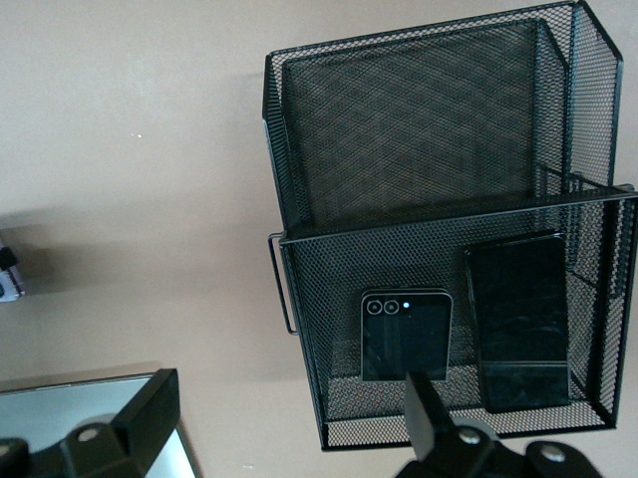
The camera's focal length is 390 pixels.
If the photo were flipped horizontally, which side would the long black slab phone at pixel (x=518, y=323) be on, right or left? Return JSON.
=> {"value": "left"}
If a visual-servo error is the long black slab phone at pixel (x=518, y=323)'s pixel position minus the small black flip phone at pixel (x=403, y=335)'s, does the x part of that error point left or right? Return JSON.
=> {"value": "right"}
Suppose the small black flip phone at pixel (x=403, y=335) is slid to the left in the camera's view while the gripper stays still. Relative to the gripper, is the small black flip phone at pixel (x=403, y=335) moving away from it or toward it? Return JSON.
=> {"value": "toward it"}
